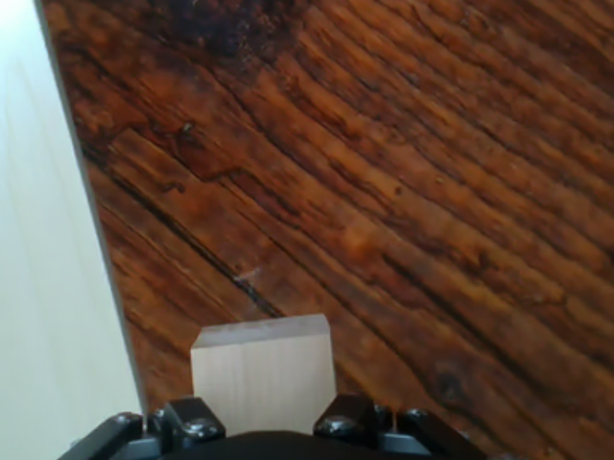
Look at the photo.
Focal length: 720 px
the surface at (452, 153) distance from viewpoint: 57.5 centimeters.
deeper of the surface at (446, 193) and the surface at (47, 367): The surface at (446, 193).
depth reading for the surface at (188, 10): 56.0 centimeters.
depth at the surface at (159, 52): 56.2 centimeters.
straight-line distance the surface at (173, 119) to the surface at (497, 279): 28.7 centimeters.
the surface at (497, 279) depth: 58.3 centimeters.
